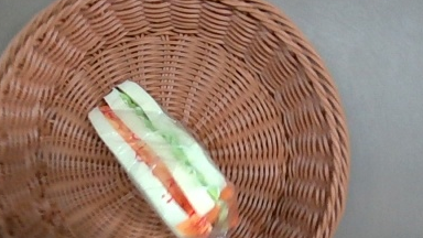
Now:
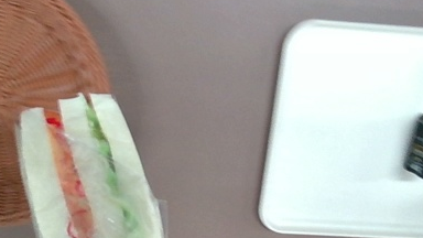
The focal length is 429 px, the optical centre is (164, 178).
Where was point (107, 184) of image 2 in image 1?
moved
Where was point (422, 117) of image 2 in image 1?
out of view
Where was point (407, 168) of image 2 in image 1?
out of view
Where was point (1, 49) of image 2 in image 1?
[201, 105]
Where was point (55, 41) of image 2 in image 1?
[273, 111]
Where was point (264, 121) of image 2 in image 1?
out of view
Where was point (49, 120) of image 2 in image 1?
moved
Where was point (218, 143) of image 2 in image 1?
out of view
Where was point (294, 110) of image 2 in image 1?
out of view
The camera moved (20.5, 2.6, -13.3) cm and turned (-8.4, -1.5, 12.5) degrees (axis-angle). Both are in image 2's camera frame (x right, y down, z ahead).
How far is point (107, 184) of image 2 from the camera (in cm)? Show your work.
Match in image 1: it moved, so can't triangulate
Depth by eye ≈ 15.8 cm
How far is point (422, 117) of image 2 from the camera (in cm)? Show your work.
Match in image 1: out of view, so can't triangulate
Depth by eye ≈ 51.9 cm
